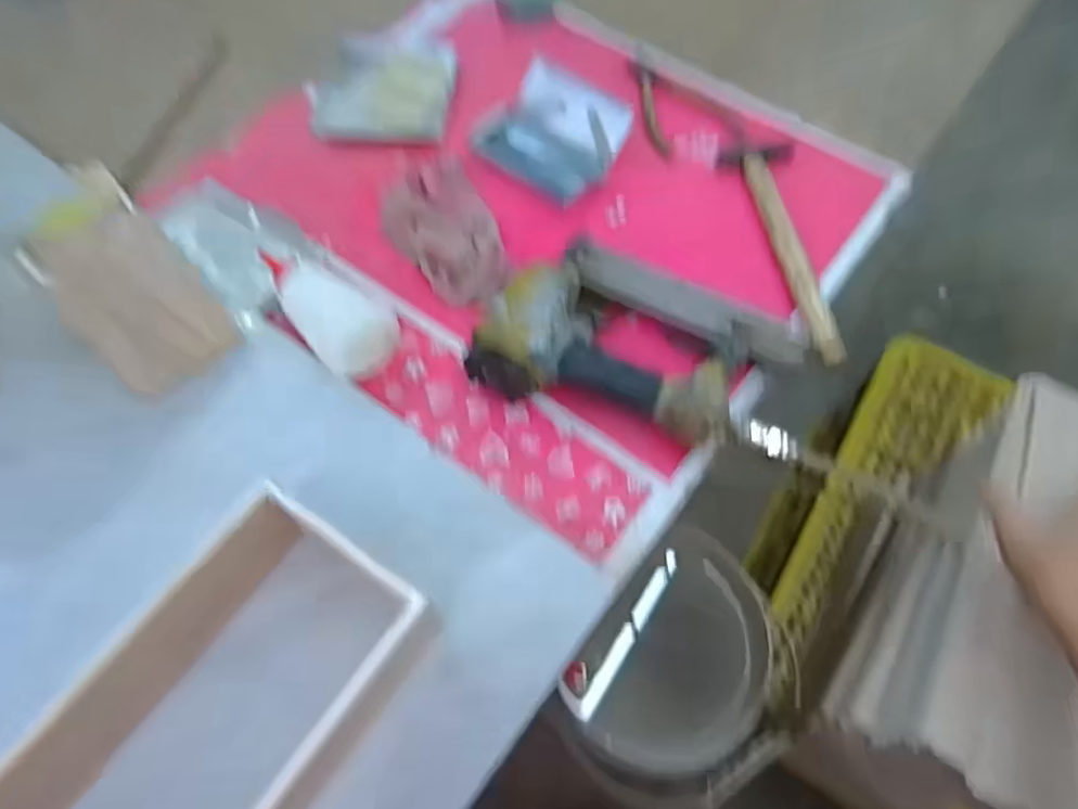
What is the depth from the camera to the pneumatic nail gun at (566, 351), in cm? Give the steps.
Edges: (464, 365), (806, 346)
Physical size across the line of sight: about 26.4 cm
Size in the image = sqrt((806 - 464)^2 + (365 - 346)^2) = 343 px
Focal length: about 660 px
Depth = focal length * physical size / size in the image = 660 * 26.4 / 343 = 50.8 cm
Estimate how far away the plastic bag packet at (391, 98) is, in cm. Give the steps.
Edges: (305, 89), (455, 89)
Physical size across the line of sight: about 15.5 cm
Size in the image = 455 - 305 = 150 px
Depth = focal length * physical size / size in the image = 660 * 15.5 / 150 = 68.2 cm
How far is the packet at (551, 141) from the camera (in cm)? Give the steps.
Edges: (490, 113), (603, 180)
Physical size across the line of sight: about 12.8 cm
Size in the image = sqrt((603 - 490)^2 + (180 - 113)^2) = 131 px
Depth = focal length * physical size / size in the image = 660 * 12.8 / 131 = 64.5 cm
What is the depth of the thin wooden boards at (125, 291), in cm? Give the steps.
Edges: (76, 225), (196, 376)
Physical size across the line of sight: about 14.5 cm
Size in the image = sqrt((196 - 76)^2 + (376 - 225)^2) = 193 px
Depth = focal length * physical size / size in the image = 660 * 14.5 / 193 = 49.6 cm
